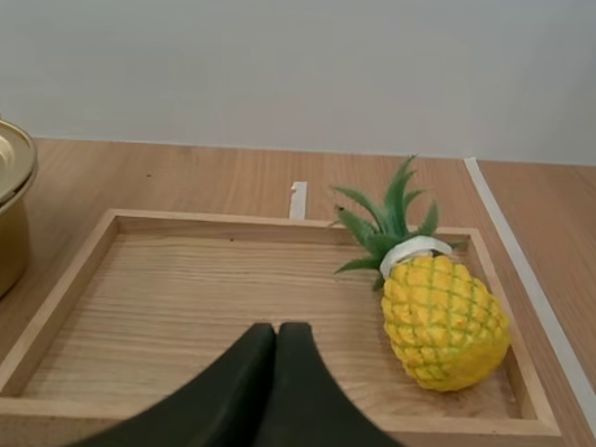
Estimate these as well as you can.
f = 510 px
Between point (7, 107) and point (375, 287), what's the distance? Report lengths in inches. 15.3
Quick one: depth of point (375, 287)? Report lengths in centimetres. 31.4
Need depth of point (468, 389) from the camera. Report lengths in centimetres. 25.9
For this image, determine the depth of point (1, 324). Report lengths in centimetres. 30.4
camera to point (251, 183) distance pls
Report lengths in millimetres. 438
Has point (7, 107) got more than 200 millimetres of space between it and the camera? Yes
